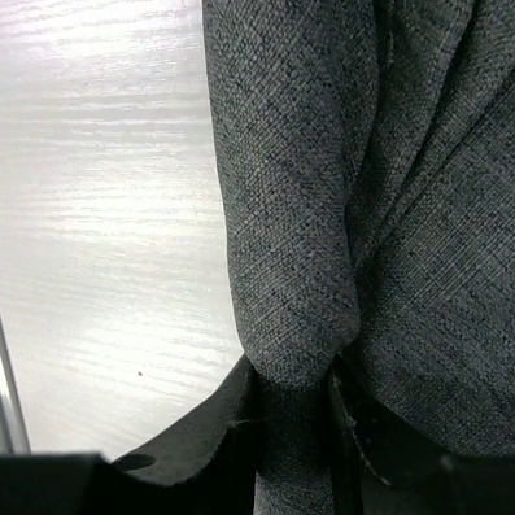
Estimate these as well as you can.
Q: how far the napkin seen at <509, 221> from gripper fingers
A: 7.2 centimetres
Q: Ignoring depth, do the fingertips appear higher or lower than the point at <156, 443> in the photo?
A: higher
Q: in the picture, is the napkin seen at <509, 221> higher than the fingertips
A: yes
